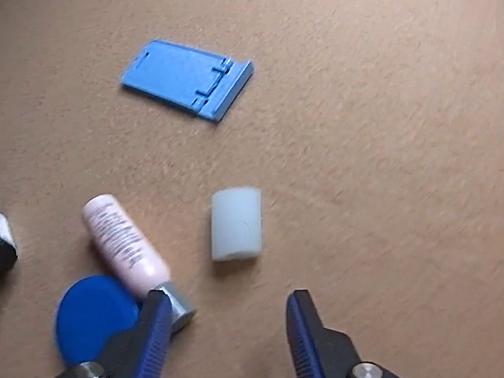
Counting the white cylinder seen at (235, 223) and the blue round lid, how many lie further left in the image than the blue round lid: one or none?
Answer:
None
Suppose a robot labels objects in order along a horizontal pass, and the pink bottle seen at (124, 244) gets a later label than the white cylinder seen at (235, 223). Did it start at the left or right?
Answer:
Right
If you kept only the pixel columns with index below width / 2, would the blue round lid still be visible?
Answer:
Yes
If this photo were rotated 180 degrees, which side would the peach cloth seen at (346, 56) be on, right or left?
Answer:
Left
